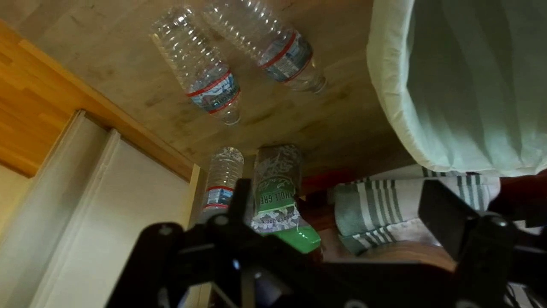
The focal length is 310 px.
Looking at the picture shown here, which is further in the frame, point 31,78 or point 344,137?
point 31,78

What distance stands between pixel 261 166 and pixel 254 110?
0.11m

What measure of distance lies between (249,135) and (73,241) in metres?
1.41

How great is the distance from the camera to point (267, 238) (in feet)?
0.32

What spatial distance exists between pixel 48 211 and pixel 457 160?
5.927 ft

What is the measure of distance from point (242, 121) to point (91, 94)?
57.95 inches

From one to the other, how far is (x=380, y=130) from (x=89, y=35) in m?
0.49

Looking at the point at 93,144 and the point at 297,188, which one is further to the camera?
the point at 93,144

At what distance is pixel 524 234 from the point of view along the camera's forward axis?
11.7 cm

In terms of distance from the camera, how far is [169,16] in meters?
0.41

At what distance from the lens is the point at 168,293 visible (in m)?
0.09

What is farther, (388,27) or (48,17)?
(48,17)

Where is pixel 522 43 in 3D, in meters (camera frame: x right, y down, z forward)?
(0.240, -0.109, 0.305)

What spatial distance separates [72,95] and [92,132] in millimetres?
235

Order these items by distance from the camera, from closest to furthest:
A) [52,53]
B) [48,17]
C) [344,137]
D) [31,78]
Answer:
[48,17], [52,53], [344,137], [31,78]

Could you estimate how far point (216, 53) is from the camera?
43.1cm

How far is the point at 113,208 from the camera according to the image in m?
1.75

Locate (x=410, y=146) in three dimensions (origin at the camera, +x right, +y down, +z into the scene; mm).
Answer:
(126, -9, 294)

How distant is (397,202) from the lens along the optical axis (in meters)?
0.48

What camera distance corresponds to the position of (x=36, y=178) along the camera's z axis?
155.3 centimetres

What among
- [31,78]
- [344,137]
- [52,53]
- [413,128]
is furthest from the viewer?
[31,78]

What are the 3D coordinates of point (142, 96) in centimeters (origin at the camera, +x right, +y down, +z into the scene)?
(-22.2, -9.8, 52.1)

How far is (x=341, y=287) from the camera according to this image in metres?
0.07
